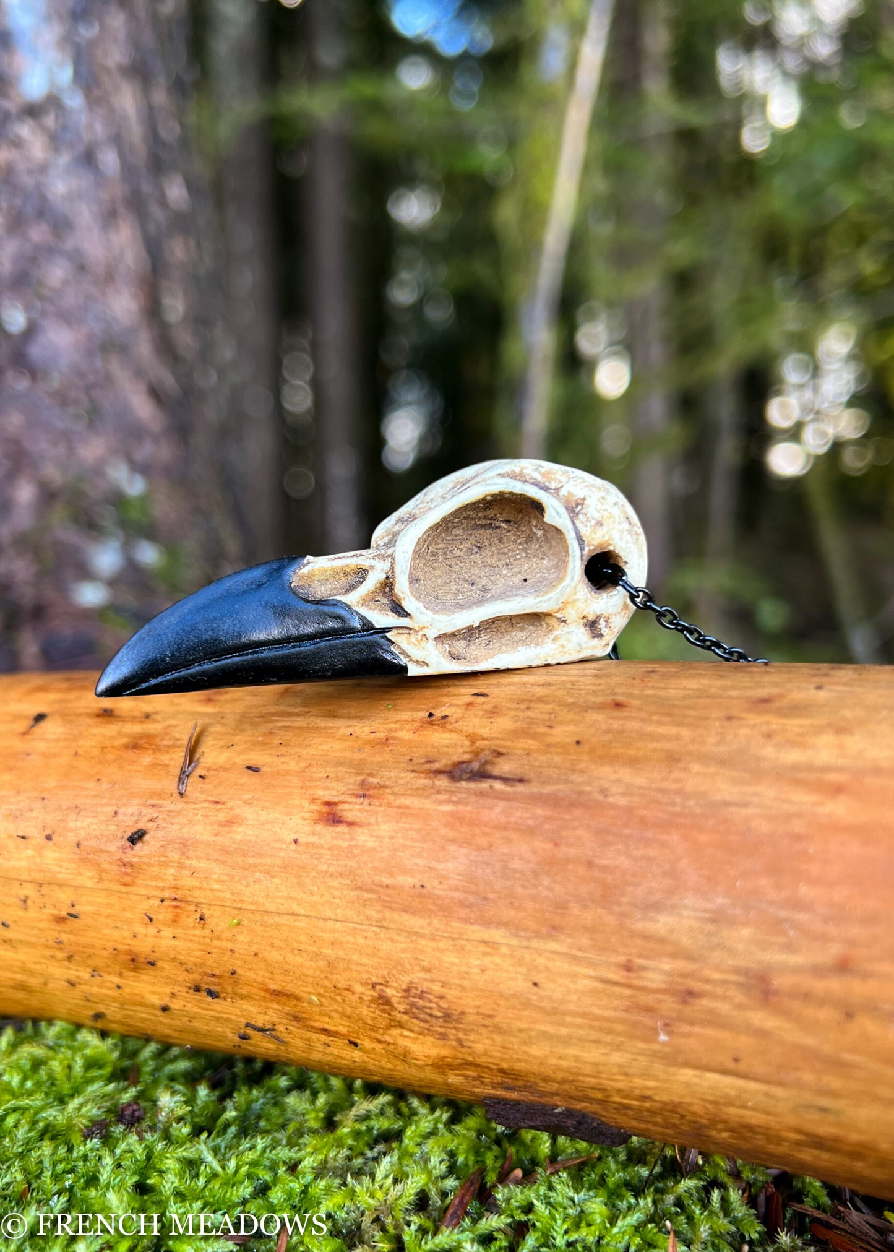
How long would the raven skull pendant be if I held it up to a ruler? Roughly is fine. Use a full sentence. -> The longest side of the raven skull pendant is approximately 0.06 m.
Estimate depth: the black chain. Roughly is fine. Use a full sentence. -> The estimated depth of the black chain from the camera is 0.12 m.
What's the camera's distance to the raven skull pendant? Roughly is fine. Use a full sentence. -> The estimated depth of the raven skull pendant from the camera is 0.11 m.
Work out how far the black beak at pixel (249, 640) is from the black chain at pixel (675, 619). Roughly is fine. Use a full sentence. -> Measured in 3D, the distance from the black beak at pixel (249, 640) to the black chain at pixel (675, 619) is 0.05 m.
